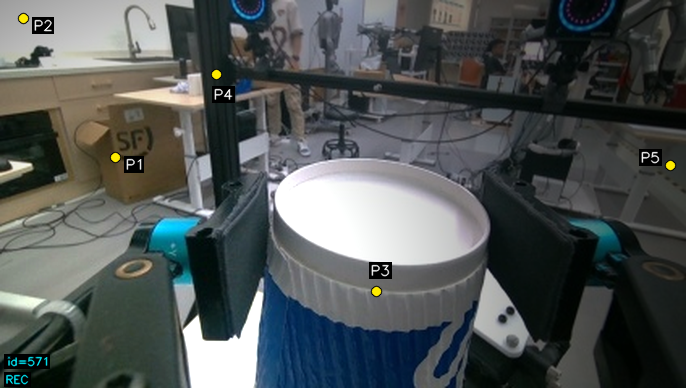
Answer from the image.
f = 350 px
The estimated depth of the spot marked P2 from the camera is 7.4 feet.
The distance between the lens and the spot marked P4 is 3.8 feet.
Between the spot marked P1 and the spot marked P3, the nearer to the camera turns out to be the spot marked P3.
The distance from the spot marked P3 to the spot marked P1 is 8.5 feet.
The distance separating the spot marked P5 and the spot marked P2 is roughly 17.4 feet.
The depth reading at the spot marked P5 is 10.7 feet.
